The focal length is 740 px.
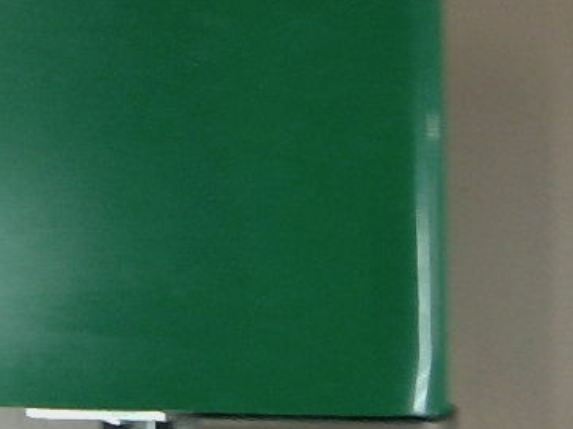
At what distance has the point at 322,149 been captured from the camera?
22.3 cm

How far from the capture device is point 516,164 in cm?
28.5

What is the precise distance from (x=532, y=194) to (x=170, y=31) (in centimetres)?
15.0

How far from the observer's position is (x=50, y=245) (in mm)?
229

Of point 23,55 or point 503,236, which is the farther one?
point 503,236

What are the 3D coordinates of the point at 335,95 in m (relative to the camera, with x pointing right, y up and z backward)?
(0.014, 0.035, -0.221)

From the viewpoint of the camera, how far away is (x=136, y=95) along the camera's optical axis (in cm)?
22.4

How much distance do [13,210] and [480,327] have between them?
0.586 ft

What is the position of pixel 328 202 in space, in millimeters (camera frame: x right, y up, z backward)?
(13, 4, -224)

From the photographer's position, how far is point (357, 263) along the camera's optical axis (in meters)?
0.22

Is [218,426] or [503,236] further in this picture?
[503,236]

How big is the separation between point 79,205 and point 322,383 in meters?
0.09

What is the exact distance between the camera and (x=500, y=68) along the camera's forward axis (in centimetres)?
28.3

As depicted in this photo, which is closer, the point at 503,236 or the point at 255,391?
the point at 255,391

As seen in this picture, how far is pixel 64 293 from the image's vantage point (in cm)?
23.0

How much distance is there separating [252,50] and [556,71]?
0.411ft

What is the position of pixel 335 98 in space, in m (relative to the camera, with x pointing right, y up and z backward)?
(0.014, 0.034, -0.221)

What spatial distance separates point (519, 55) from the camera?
0.28m

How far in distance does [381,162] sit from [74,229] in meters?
0.10

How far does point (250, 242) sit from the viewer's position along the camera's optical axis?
226 millimetres

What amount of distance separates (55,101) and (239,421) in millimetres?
115
